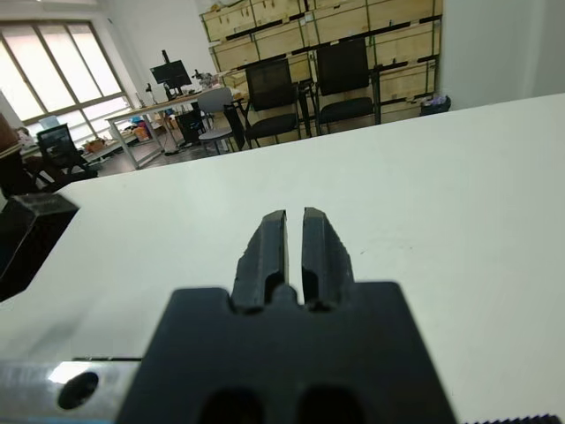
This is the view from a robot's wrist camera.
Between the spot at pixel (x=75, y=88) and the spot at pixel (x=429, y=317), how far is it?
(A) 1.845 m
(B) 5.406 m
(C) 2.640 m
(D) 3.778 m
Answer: (B) 5.406 m
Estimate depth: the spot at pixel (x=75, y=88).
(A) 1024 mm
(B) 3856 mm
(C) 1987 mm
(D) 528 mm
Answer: (B) 3856 mm
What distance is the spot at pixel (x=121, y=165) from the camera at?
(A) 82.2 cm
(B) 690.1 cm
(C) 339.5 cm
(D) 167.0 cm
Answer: (C) 339.5 cm
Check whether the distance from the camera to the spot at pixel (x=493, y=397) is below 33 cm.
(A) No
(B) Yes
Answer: (B) Yes
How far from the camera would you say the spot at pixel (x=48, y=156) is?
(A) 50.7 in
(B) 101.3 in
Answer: (B) 101.3 in
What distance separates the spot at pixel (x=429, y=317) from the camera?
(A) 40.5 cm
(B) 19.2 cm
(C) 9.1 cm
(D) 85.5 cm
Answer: (B) 19.2 cm
